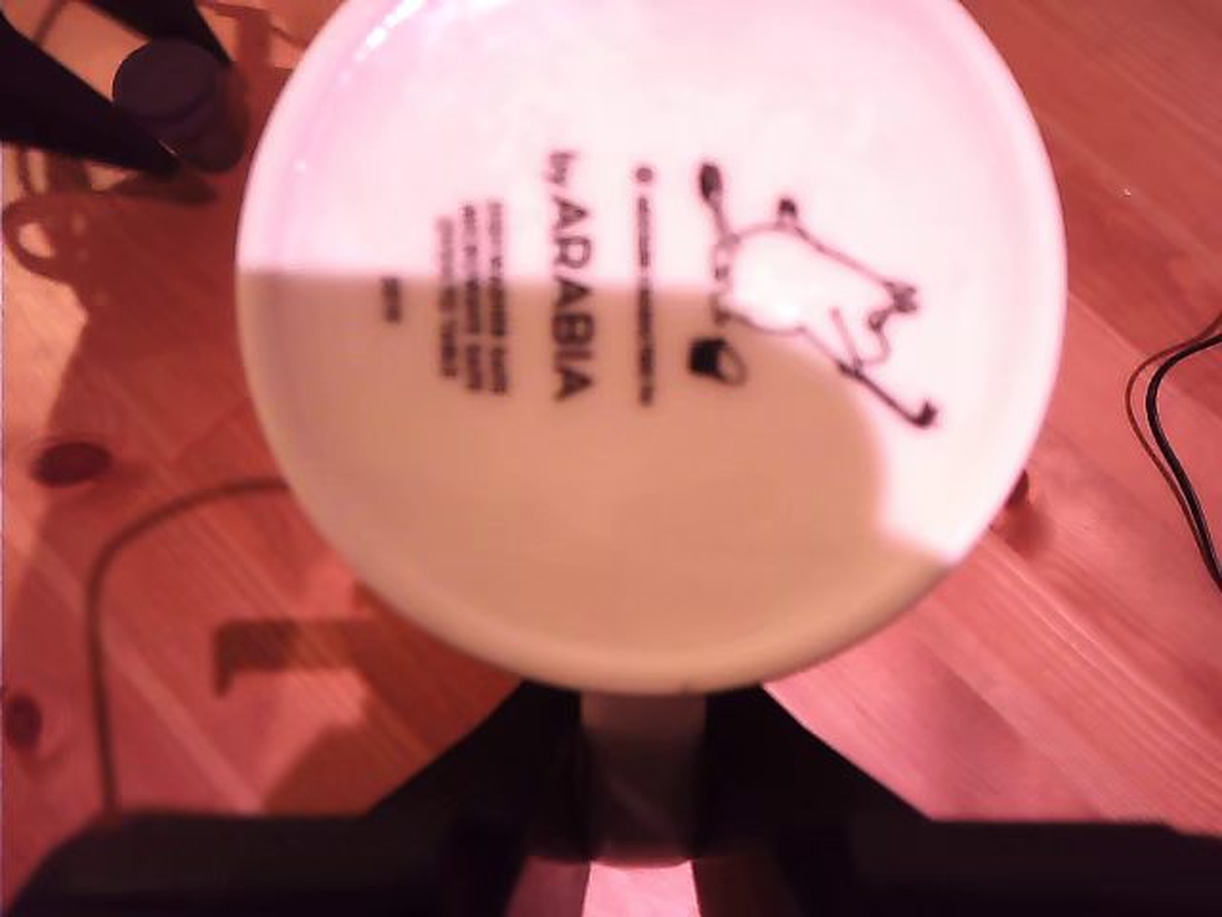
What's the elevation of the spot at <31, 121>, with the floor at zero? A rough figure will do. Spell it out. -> Eight centimetres
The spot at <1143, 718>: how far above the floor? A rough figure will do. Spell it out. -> Zero centimetres
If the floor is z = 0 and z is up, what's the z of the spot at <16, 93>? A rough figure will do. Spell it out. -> Nine centimetres
